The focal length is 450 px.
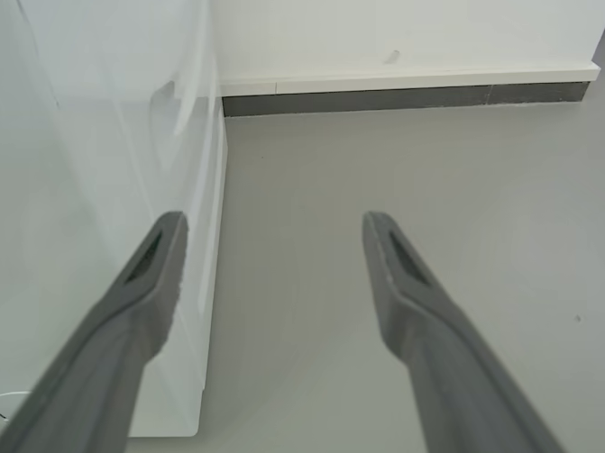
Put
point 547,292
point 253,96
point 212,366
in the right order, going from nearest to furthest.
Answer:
1. point 212,366
2. point 547,292
3. point 253,96

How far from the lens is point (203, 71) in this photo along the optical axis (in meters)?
0.526

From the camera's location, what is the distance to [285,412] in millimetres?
472

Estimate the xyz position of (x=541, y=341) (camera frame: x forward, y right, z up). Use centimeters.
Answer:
(53.2, 27.0, -13.0)

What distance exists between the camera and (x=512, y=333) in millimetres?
538

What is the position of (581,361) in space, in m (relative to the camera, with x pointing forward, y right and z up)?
(0.516, 0.305, -0.148)

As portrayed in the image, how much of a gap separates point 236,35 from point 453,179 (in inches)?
16.92

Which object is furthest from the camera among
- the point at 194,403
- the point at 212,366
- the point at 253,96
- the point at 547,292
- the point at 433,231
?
the point at 253,96

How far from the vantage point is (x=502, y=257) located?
0.617 m

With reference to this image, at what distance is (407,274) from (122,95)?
198 mm

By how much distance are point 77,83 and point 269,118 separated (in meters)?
0.685

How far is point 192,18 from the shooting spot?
47.7 centimetres

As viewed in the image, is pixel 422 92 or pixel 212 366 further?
pixel 422 92

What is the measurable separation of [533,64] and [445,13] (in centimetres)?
19.8

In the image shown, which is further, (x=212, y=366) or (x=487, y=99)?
(x=487, y=99)

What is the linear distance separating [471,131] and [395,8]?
255 mm

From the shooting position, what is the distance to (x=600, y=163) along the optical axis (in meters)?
0.748

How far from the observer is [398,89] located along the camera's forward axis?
2.682ft

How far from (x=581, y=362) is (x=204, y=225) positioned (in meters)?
0.442

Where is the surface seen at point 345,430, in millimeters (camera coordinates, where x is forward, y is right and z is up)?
(461, 42, -203)

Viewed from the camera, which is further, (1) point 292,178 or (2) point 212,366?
(1) point 292,178

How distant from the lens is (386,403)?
47.9cm

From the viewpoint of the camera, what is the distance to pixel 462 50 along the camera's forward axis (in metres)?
0.771
